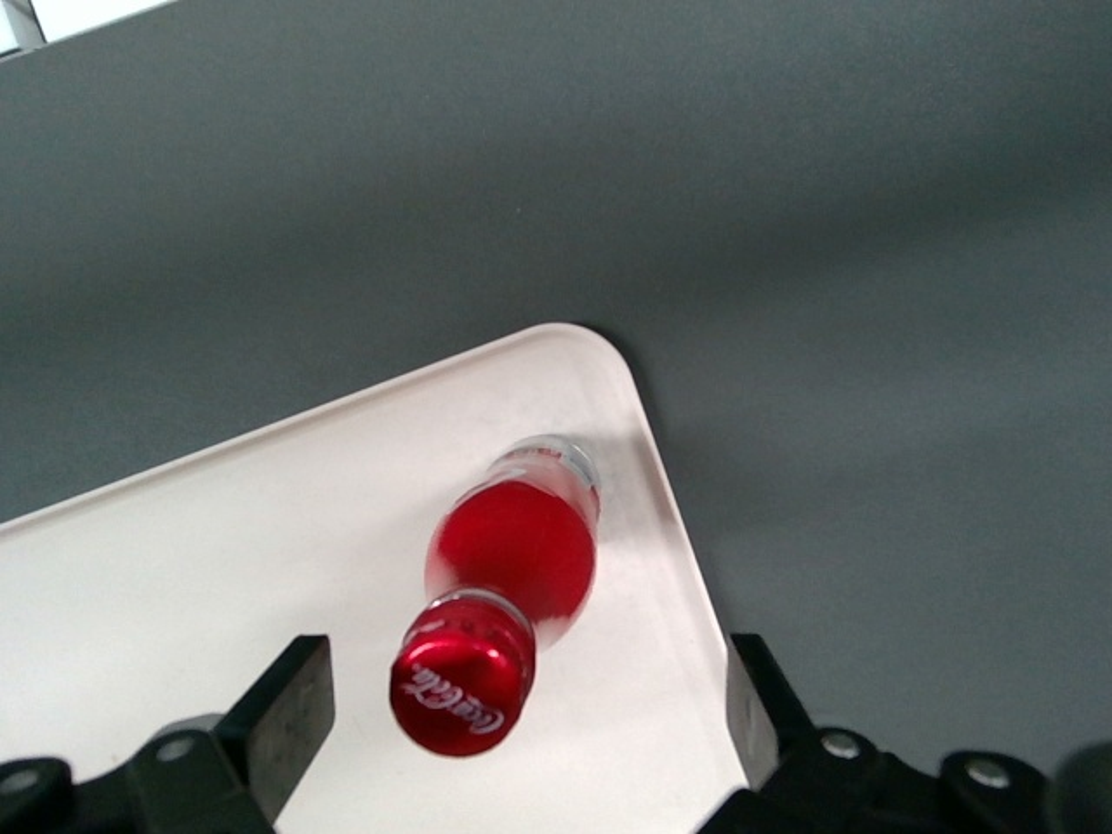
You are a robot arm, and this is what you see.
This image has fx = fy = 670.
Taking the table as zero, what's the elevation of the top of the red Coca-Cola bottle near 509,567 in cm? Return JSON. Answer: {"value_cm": 18}
